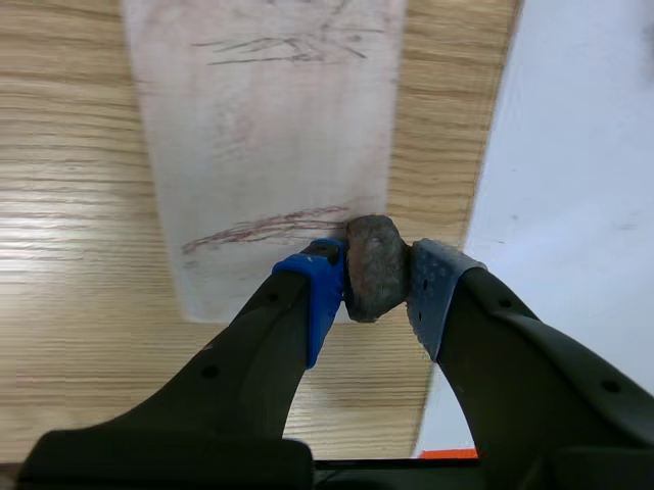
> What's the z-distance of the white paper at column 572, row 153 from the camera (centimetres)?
11.9 cm
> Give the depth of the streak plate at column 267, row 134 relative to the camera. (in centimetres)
9.9 cm
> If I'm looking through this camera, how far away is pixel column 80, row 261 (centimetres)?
12.7 cm
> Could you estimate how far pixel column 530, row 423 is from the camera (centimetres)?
8.6 cm
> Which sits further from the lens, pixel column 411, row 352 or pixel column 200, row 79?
pixel column 411, row 352
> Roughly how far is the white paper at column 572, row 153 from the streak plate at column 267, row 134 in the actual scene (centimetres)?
9.0 cm
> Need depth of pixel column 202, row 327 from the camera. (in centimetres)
14.2 cm
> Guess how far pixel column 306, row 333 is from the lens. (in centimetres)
11.6 cm
